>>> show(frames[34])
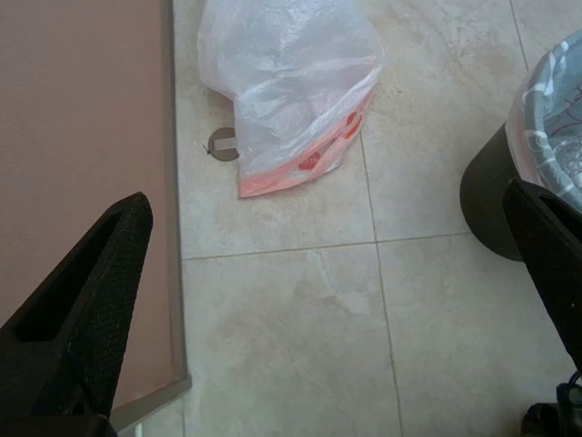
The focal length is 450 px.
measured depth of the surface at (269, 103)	633 mm
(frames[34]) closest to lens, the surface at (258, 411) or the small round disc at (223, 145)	the surface at (258, 411)
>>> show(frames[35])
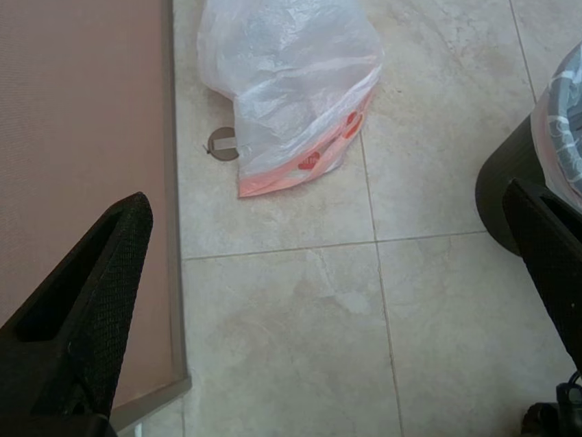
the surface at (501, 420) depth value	627 mm
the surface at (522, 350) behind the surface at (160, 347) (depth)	107 mm
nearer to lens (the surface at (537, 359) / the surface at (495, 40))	the surface at (537, 359)
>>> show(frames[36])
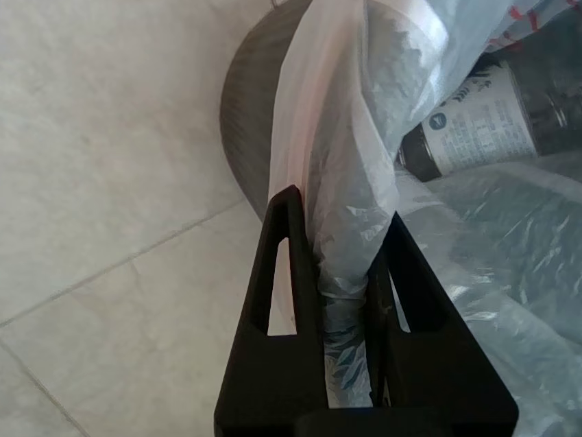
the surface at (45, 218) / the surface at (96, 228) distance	36 mm
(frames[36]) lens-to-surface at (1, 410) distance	366 mm
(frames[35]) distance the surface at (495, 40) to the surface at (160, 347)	751 mm
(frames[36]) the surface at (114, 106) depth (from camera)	335 mm
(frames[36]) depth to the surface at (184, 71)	346 mm
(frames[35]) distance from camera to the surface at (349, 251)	683 mm
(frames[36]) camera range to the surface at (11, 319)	349 mm
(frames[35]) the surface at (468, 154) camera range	731 mm
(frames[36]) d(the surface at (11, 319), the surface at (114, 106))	186 mm
